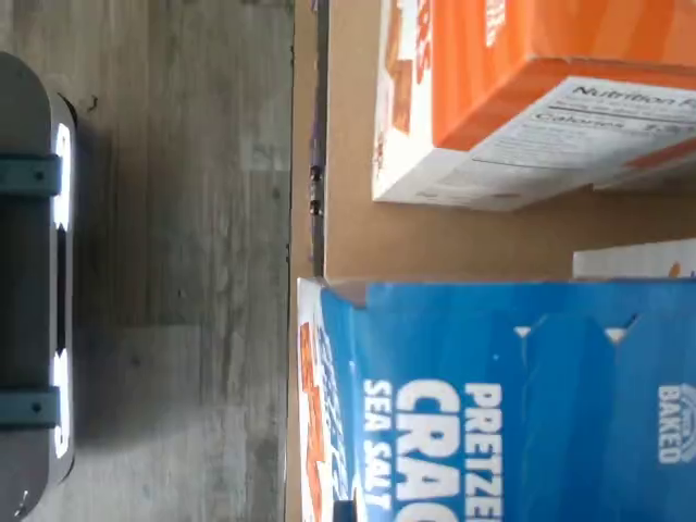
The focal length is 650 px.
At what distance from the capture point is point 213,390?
1027 millimetres

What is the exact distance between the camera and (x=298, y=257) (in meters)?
0.986

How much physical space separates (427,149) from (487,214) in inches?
5.26

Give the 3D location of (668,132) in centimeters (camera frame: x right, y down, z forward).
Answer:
(8.1, -3.7, 17.1)

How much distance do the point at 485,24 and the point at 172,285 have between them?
0.927 m

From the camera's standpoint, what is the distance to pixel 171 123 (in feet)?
3.382

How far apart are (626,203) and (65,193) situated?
1.932 ft

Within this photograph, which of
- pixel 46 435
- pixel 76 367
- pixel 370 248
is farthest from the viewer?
pixel 76 367

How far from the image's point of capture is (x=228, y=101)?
3.425 ft

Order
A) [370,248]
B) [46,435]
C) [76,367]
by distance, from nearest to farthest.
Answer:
[370,248]
[46,435]
[76,367]

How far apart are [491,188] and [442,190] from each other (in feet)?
0.079

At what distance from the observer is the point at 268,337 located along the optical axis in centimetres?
104.1

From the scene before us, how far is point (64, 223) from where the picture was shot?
72.8cm

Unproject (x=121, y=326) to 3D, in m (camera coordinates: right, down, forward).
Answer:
(-0.362, 0.082, 1.010)

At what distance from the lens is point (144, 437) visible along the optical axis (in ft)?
3.313

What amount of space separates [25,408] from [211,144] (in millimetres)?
519

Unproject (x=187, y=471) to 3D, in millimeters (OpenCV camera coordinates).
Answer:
(-262, 306, 1017)

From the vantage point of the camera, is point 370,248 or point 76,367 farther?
point 76,367

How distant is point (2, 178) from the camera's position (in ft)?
2.156

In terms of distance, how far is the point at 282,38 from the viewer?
1058 mm

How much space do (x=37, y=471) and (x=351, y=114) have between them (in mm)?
546

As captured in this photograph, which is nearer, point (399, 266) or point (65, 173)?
point (399, 266)

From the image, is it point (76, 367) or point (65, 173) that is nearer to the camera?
point (65, 173)
